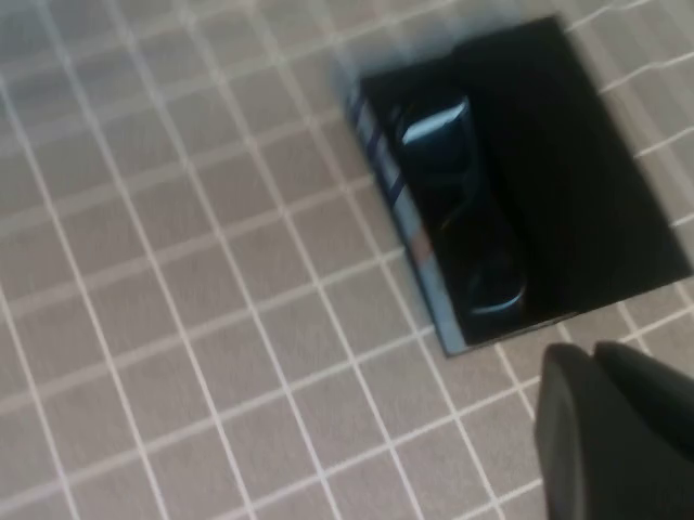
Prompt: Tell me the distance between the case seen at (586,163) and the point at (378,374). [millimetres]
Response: 168 millimetres

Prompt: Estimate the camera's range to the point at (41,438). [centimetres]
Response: 35 centimetres

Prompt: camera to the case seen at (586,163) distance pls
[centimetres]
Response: 38 centimetres

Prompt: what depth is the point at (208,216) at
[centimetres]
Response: 39 centimetres

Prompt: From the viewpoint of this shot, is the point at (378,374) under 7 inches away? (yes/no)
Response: no

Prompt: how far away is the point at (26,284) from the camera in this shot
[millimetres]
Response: 367 millimetres

